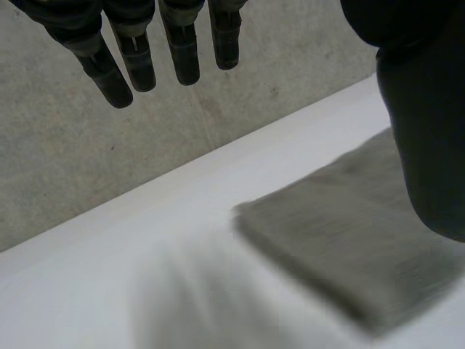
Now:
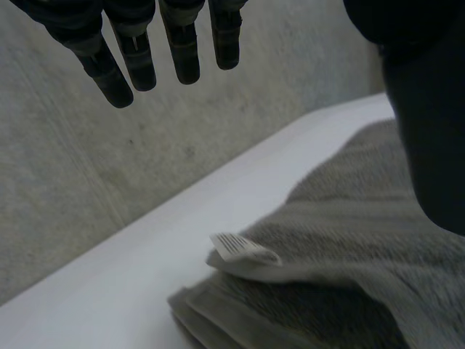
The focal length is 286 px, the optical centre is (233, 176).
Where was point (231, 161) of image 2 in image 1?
[309, 105]
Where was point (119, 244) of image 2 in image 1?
[215, 160]
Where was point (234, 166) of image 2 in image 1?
[314, 110]
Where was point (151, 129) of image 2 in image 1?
[245, 66]
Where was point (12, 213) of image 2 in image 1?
[136, 123]
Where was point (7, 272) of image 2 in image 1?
[130, 168]
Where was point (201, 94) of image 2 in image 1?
[292, 37]
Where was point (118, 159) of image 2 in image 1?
[216, 90]
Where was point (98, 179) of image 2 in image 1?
[198, 106]
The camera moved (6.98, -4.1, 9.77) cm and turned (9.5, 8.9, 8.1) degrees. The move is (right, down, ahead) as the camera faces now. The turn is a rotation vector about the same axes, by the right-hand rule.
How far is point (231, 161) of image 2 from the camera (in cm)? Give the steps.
Same point in image 1: (309, 105)
Lens distortion: small
Corrected for the turn = (309, 105) rotated by (-9.5, -8.9, -8.1) degrees = (255, 149)
Shift in x = 255 - 231 = 24 px
Pixels from centre = 255 - 233 = 22 px
Depth = (focal length · move right - pixels from centre · move ahead) / shift = (286 · 6.98 - 22 · 9.77) / 24 = (1996.28 - 214.94) / 24 = 1781.34 / 24 = 74.2 cm
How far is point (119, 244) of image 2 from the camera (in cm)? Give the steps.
Same point in image 1: (215, 160)
Lens distortion: small
Corrected for the turn = (215, 160) rotated by (-9.5, -8.9, -8.1) degrees = (171, 214)
Shift in x = 171 - 119 = 52 px
Pixels from centre = 171 - 233 = -62 px
Depth = (focal length · move right - pixels from centre · move ahead) / shift = (286 · 6.98 - (-62) · 9.77) / 52 = (1996.28 - (-605.74)) / 52 = 2602.02 / 52 = 50.0 cm
